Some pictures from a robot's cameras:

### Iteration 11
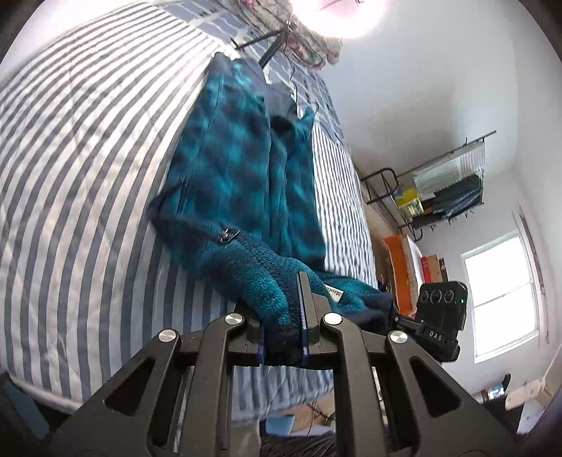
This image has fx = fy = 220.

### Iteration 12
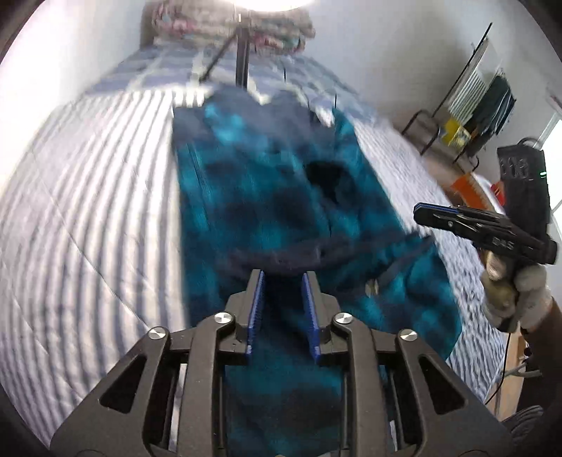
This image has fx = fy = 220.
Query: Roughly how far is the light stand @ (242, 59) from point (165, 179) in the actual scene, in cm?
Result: 34.8
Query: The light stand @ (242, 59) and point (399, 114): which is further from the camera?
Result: point (399, 114)
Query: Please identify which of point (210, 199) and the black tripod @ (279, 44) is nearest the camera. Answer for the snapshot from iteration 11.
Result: point (210, 199)
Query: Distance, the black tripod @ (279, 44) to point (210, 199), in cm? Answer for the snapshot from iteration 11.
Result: 56.2
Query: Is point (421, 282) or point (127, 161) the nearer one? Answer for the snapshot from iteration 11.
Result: point (127, 161)
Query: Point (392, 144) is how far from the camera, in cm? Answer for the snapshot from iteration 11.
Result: 197.3
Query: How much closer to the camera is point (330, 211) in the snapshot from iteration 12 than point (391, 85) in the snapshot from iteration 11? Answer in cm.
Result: 121.5
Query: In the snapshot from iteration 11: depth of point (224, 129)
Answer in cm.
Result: 28.7
